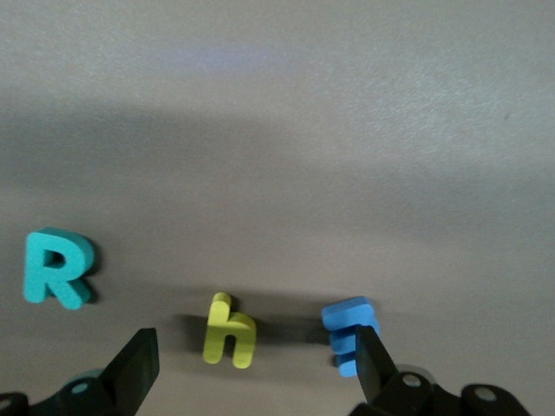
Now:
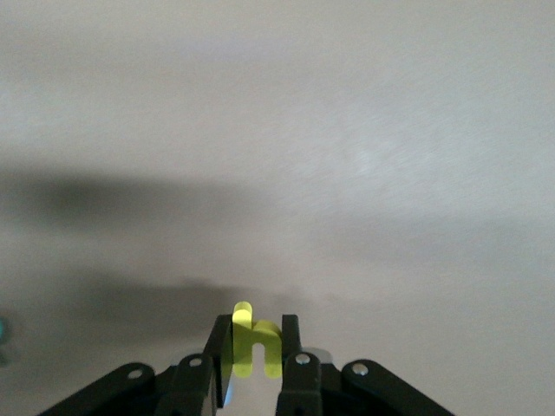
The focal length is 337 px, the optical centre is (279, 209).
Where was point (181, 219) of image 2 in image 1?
[349, 116]
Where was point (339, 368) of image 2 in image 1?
on the gripper
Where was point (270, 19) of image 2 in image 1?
out of view
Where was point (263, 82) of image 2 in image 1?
out of view
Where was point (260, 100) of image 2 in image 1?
out of view
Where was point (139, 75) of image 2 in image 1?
out of view
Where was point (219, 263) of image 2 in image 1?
[394, 183]
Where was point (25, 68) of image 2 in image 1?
out of view
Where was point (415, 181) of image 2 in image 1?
out of view
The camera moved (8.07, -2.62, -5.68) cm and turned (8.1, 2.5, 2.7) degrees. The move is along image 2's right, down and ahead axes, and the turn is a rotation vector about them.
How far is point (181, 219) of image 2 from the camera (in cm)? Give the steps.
In image 1: (349, 116)
Lens distortion: small
Without the rotation = (349, 116) rotated by (-8.1, -2.5, -2.7) degrees = (329, 163)
Parallax in x = 329 - 181 = 148 px
Pixels from centre = 329 - 279 = 50 px
Depth = (focal length * move right - pixels from centre * move ahead) / parallax = (337 * 8.07 - 50 * (-5.68)) / 148 = (2719.59 - (-284)) / 148 = 3003.59 / 148 = 20.3 cm
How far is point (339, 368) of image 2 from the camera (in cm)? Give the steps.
In image 1: it moves with the camera, so can't triangulate
Depth by eye ~ 21.9 cm
